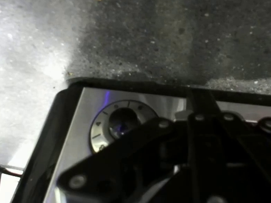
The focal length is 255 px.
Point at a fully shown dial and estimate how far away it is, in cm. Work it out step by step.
Location: (123, 121)
Edges: (89, 136), (144, 103)
Apparent size = sqrt((144 - 89)^2 + (136 - 103)^2) = 64 px
Real size: about 4.4 cm
Depth = focal length * real size / apparent size = 255 * 4.4 / 64 = 17.5 cm
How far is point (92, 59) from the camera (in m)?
0.194
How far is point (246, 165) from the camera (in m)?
0.095
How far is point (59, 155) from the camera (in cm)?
17.1
